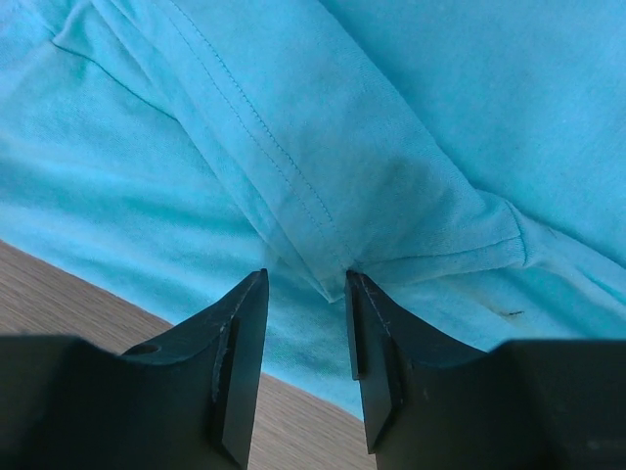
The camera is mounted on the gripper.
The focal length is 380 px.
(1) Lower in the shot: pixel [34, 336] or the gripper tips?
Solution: Pixel [34, 336]
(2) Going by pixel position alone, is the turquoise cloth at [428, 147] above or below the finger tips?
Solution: Above
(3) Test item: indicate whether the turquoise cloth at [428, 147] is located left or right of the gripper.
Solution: Right
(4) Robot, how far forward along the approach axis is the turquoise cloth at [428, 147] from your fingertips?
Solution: 1.3cm
